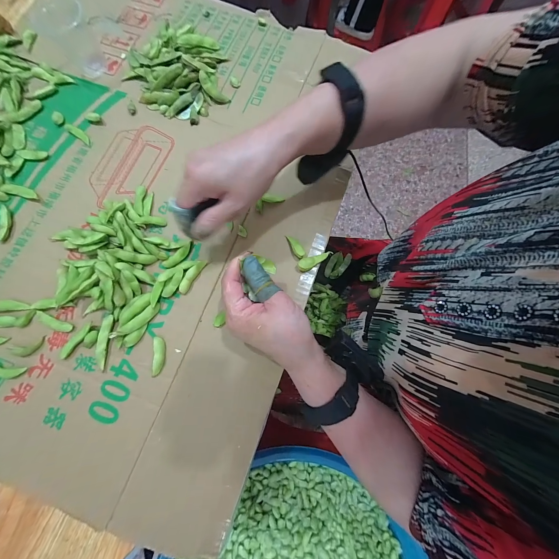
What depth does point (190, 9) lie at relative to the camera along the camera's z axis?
40.2cm

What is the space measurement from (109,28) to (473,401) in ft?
2.275

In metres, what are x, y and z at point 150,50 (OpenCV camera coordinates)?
(-0.192, -0.343, 0.361)

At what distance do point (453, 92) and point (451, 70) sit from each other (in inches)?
1.00

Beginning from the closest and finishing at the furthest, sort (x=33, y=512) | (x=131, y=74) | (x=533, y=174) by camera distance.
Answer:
(x=533, y=174)
(x=33, y=512)
(x=131, y=74)

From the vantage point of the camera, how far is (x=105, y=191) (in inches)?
13.14

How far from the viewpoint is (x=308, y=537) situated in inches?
13.44

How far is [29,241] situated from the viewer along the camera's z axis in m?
0.314

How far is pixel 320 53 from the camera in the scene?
0.413m

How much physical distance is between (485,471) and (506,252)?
165 millimetres

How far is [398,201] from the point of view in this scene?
44.10 inches

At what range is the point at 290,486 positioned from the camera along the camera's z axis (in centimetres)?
37.4

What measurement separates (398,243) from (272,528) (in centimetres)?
44.2

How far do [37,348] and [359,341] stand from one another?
0.444 meters

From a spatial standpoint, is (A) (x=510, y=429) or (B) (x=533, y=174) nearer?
(A) (x=510, y=429)

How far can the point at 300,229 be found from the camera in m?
0.331

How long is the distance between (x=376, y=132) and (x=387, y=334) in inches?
9.69

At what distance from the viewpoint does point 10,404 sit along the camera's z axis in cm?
26.7

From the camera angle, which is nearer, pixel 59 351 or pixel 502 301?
pixel 502 301

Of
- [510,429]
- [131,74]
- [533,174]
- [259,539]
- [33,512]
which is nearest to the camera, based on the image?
[510,429]

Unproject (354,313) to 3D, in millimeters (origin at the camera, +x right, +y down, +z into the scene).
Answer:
(144, 65, 463)

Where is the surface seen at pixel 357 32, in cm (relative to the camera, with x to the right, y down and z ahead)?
(36.6, -116.6, 114.0)

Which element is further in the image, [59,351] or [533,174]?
[59,351]
